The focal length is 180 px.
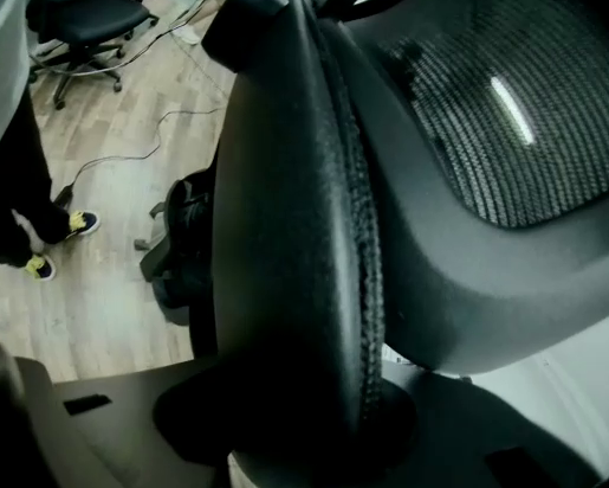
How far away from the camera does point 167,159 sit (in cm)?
85.0

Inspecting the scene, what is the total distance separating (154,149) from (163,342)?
1.098 meters

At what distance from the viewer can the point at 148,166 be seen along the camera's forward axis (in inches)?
29.72

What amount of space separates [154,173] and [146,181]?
0.241ft

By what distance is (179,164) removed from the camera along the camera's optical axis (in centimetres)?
91.0

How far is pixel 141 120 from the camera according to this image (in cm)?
71.7

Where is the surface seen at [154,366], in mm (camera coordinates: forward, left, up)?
(582, 731, -602)

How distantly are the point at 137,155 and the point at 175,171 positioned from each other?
243 mm

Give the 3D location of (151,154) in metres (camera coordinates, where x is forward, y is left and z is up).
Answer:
(0.775, 0.871, 0.546)

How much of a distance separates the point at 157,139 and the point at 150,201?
0.434 metres

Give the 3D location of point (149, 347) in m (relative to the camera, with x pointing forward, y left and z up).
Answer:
(0.598, 0.748, -0.501)

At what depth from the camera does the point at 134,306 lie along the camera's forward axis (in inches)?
23.52

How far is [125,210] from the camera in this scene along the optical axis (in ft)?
2.102

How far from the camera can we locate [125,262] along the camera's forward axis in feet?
2.001

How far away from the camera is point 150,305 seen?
663mm

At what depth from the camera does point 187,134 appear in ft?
3.199
